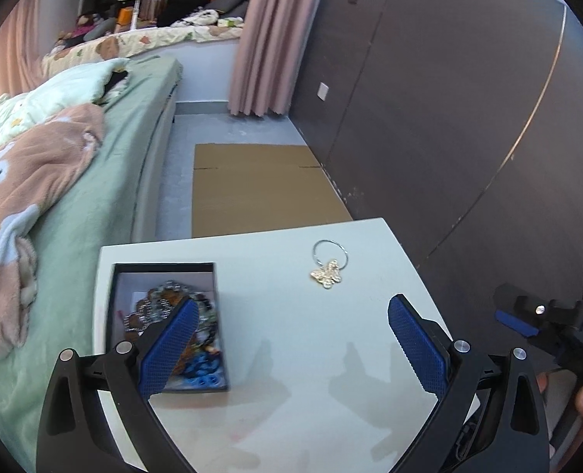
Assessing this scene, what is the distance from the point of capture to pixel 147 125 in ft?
1.81

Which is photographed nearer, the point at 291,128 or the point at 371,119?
the point at 371,119

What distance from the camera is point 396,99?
0.72 meters

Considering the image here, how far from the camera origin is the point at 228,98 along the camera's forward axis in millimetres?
1444

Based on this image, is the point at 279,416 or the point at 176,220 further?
the point at 176,220

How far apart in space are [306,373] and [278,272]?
12.7 centimetres

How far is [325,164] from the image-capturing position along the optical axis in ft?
4.13

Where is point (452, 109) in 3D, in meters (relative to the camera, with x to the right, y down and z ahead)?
(0.485, -0.379, 0.514)

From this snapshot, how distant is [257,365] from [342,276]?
0.16m

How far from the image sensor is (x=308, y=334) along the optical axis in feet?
0.82

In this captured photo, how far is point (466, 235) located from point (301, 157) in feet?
3.25

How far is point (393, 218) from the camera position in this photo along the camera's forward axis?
0.83 metres

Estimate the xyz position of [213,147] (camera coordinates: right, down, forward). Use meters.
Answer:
(-0.437, -0.491, 1.207)

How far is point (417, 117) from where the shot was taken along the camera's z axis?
2.133 feet

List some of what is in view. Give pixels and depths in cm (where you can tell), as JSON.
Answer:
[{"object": "green sheet", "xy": [80, 215]}, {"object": "thin silver ring", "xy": [327, 272]}, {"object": "dark wall", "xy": [447, 119], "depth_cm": 54.4}, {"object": "white table", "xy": [311, 370], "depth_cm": 22.4}, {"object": "black open box", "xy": [118, 293], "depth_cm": 18.1}]

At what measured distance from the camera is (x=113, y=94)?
1.672 ft

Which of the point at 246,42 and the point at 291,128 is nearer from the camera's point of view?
the point at 246,42

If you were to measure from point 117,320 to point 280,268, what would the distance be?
201 millimetres
